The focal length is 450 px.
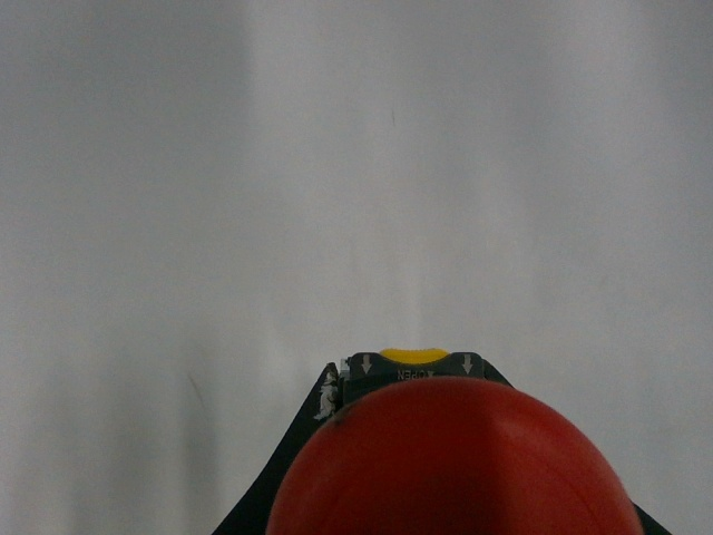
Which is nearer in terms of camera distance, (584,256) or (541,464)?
(541,464)

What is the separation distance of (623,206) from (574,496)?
0.397ft

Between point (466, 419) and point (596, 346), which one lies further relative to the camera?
point (596, 346)

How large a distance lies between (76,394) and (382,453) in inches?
4.60

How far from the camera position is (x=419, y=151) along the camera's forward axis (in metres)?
0.15

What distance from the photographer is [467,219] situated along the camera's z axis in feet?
0.49

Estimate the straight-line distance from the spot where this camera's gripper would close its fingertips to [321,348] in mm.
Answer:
44

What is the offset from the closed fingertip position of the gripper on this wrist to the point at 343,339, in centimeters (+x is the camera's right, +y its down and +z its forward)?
(-1.6, -0.3, 3.8)

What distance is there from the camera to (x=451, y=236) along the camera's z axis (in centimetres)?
14.6

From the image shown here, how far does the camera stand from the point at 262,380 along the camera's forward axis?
13.7 cm

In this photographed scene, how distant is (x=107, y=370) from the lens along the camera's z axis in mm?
138

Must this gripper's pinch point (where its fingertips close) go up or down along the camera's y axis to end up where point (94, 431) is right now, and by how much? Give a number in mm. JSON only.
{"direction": "down", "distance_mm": 24}

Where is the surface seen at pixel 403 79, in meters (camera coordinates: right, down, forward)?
(0.013, -0.069, 0.159)

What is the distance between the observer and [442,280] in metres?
0.14

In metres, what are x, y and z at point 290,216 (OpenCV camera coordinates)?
(-0.025, -0.019, 0.147)

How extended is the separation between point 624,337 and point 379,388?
0.326ft

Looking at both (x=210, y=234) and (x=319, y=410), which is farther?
(x=210, y=234)

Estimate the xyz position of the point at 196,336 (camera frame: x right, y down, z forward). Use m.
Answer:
(-0.052, 0.019, 0.140)

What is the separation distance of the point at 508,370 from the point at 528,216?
60 mm

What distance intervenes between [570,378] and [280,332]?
3.57 inches

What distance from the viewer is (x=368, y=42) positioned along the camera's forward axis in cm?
16.0

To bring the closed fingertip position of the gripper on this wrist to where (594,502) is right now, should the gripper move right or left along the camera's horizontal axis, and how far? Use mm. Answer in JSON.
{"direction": "right", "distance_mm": 22}

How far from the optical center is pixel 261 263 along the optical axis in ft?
0.47

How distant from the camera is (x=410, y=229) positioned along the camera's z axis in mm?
147

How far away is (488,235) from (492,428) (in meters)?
0.08
